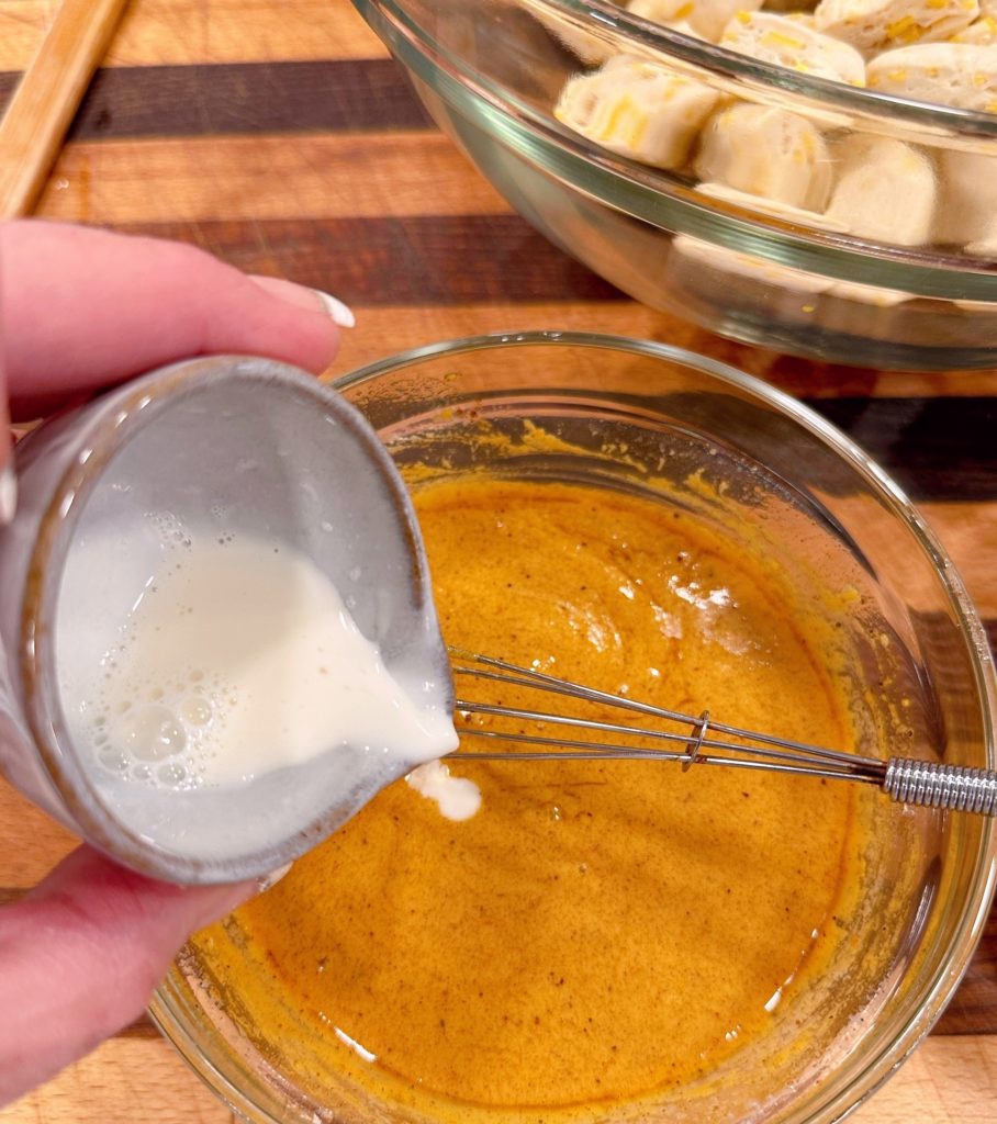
the biscuit dough piece at pixel (637, 110) z distance from camera: 37 centimetres
the biscuit dough piece at pixel (637, 110) ↔ the spot at (886, 704) distance: 18 centimetres
the spot at (102, 637) distance from lens: 32 centimetres
the spot at (368, 703) depth estimate: 35 centimetres
the spot at (368, 703) ↔ the spot at (102, 637) distance: 6 centimetres
